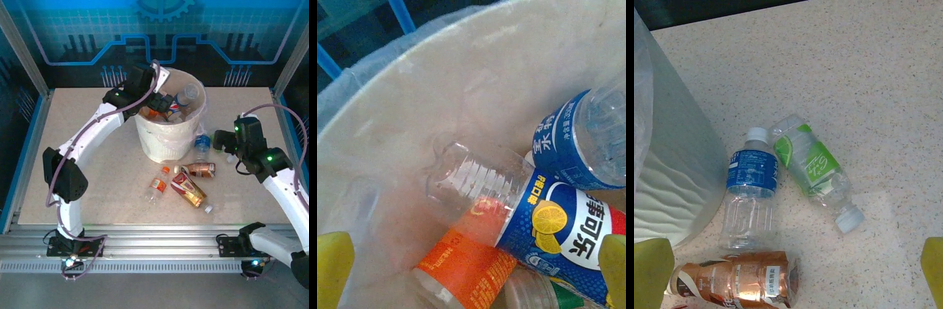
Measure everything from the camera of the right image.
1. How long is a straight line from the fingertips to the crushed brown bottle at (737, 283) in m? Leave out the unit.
0.201
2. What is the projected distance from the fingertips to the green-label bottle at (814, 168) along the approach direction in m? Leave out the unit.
0.193
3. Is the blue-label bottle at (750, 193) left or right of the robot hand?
left
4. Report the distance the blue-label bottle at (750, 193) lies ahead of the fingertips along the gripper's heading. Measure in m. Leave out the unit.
0.179
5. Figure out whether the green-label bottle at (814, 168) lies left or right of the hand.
right
